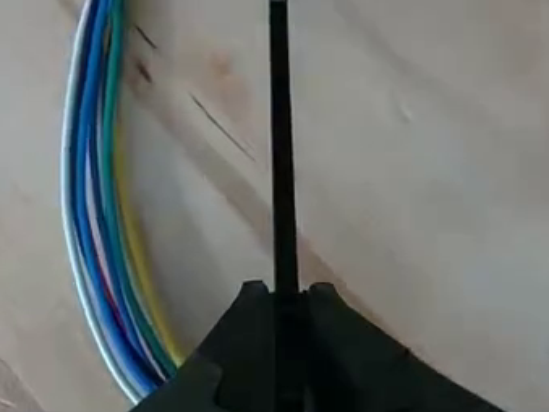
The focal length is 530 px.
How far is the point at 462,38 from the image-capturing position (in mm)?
140

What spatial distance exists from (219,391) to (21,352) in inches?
4.38

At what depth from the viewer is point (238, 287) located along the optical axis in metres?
0.14

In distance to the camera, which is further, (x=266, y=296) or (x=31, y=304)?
(x=31, y=304)

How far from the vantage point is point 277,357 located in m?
0.07

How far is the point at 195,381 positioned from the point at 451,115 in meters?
0.10

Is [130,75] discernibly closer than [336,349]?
No

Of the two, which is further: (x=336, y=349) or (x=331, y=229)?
(x=331, y=229)

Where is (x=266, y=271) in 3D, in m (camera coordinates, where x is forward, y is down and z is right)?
(0.141, 0.018, -0.002)

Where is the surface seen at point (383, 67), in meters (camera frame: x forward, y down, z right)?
(0.142, -0.037, 0.028)

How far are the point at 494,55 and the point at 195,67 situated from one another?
0.260 feet

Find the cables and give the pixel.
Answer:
[102,211]

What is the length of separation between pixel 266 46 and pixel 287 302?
8.0cm

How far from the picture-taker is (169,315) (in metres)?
0.14

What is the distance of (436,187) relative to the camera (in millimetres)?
138

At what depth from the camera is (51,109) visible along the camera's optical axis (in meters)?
0.15

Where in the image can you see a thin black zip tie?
(277, 132)

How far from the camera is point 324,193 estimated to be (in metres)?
0.14

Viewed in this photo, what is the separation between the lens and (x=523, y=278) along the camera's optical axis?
0.13 m
